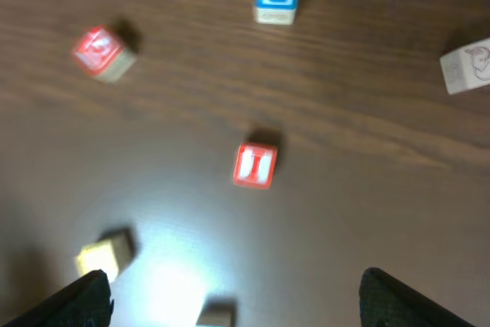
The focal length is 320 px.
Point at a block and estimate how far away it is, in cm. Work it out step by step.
Pixel: (477, 64)
Opposite edges: (471, 45), (482, 85)
Span in the image = sqrt((482 - 471)**2 + (85 - 45)**2) = 41 px
Real span ~ 3.0 cm
Depth = focal length * real span / span in the image = 320 * 3.0 / 41 = 23.4 cm
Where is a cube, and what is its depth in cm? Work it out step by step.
Pixel: (256, 159)
Opposite edges: (251, 186), (259, 144)
Span in the image = sqrt((259 - 251)**2 + (186 - 144)**2) = 43 px
Real span ~ 3.5 cm
Depth = focal length * real span / span in the image = 320 * 3.5 / 43 = 26.0 cm
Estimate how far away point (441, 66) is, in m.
0.259
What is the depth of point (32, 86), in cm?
30.1
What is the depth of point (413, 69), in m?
0.261
